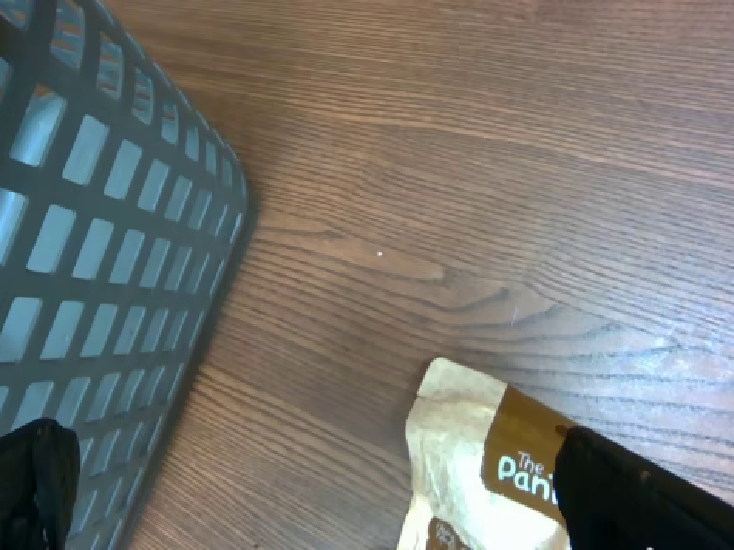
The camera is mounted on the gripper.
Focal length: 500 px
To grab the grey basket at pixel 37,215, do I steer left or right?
left

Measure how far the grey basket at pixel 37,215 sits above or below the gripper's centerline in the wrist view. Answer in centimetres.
up: 1.2 centimeters

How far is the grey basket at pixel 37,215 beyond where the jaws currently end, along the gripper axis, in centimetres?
9.7 centimeters

